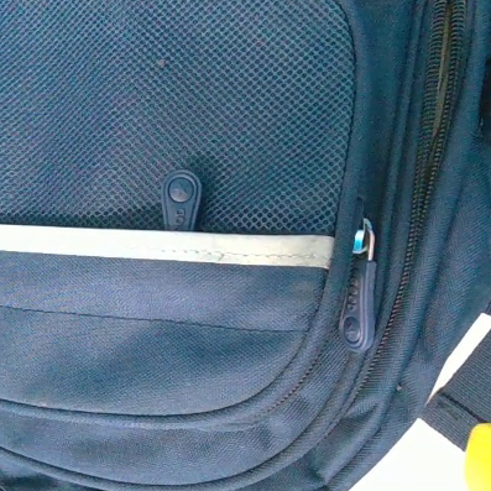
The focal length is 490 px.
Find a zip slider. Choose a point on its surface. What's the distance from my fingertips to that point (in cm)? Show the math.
Where the fingertips would meet: at (224, 449), depth ≈ 9.3 cm
Zip slider: at (356, 320), depth ≈ 15.3 cm
Forward = object depth - fingertip depth = 15.3 - 9.3 = 6.0 cm
Right of the fingertips ≈ 4.3 cm
Down from the fingertips ≈ -1.8 cm
Total distance = √(forward² + right² + down²) = √(6.0² + 4.3² + (-1.8)²) = 7.6 cm
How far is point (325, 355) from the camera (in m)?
0.155
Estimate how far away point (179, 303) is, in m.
0.153
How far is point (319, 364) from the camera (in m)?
0.155
